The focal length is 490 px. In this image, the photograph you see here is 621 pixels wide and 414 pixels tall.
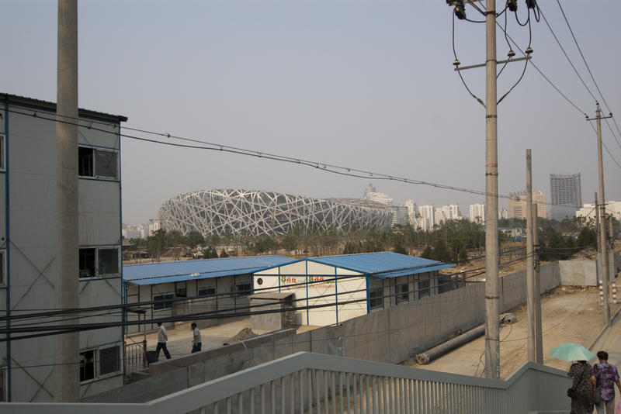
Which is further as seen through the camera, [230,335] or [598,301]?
[598,301]

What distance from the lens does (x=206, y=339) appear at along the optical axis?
21.5 metres

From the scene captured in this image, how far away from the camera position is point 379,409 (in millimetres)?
4898

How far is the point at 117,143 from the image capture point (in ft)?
42.7

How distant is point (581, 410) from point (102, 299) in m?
10.6

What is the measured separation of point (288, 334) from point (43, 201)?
9228 millimetres

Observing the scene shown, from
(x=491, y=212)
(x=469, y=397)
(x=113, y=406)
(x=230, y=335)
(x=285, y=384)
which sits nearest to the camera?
(x=113, y=406)

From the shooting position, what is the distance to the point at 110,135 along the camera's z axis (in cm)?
1280

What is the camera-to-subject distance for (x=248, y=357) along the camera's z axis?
14000mm

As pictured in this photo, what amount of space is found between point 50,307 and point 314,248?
59102 millimetres

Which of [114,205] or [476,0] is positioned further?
[114,205]

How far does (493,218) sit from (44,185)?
9.70 m

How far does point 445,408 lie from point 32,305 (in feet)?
29.7

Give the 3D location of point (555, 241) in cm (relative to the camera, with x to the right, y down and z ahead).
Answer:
(2847, 402, 5650)

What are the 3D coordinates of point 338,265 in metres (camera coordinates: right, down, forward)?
(1.24, 2.65, 21.95)

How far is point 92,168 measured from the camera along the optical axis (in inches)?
485

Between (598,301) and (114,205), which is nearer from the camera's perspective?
(114,205)

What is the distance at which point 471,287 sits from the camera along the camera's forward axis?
25875 millimetres

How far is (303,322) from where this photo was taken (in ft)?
75.5

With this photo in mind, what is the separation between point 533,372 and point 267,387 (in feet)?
27.0

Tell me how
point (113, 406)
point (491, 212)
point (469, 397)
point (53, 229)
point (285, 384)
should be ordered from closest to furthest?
1. point (113, 406)
2. point (285, 384)
3. point (469, 397)
4. point (491, 212)
5. point (53, 229)

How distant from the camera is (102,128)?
12.5 meters

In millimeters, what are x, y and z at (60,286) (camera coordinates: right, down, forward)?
(-2429, 772, 4715)
